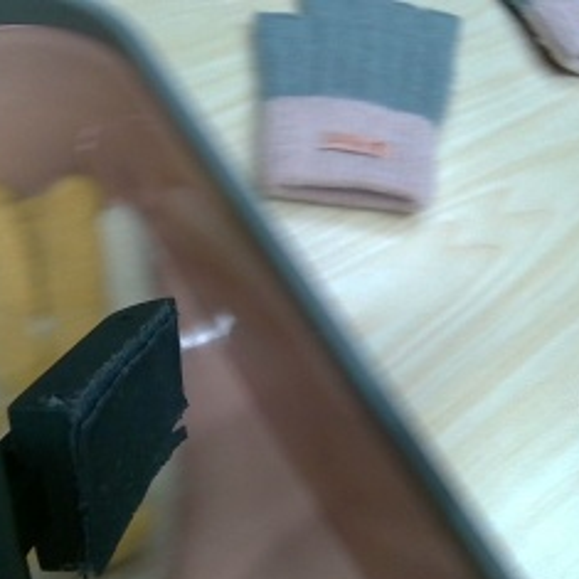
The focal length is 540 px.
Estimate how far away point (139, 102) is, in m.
0.160
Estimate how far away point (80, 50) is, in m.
0.161
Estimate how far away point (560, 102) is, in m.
0.312
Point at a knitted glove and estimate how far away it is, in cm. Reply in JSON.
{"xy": [353, 55], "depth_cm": 28.1}
